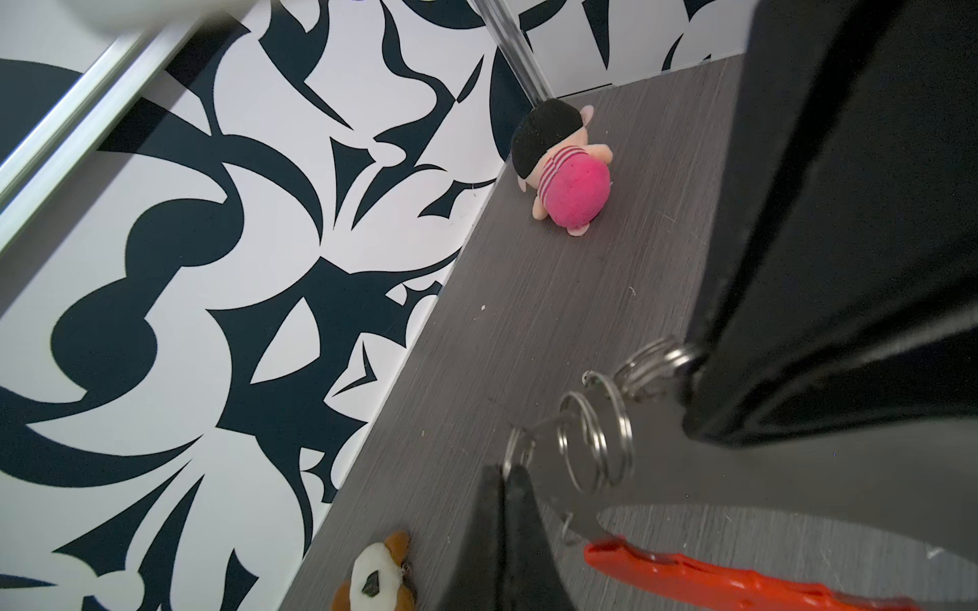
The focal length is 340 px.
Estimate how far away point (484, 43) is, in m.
0.613
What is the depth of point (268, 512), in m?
0.473
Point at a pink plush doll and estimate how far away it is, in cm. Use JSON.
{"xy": [558, 164], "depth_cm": 43.4}
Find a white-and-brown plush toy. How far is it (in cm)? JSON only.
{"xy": [375, 590], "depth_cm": 35.3}
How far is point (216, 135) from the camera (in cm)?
38.3
